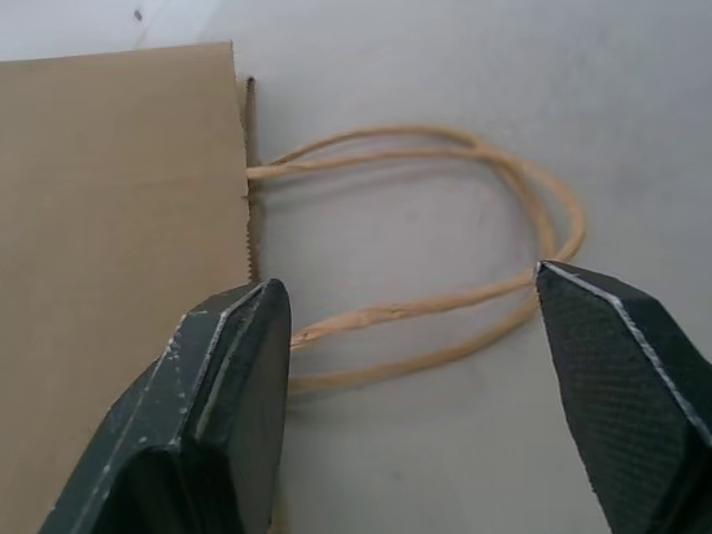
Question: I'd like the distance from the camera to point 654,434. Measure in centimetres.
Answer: 6.4 centimetres

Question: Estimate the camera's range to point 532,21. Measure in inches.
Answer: 6.9 inches

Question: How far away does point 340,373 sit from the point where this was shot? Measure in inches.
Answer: 5.3 inches

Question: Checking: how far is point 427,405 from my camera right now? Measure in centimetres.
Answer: 12.4 centimetres

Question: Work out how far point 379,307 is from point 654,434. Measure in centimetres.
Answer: 8.5 centimetres

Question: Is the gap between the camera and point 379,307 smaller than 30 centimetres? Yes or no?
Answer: Yes

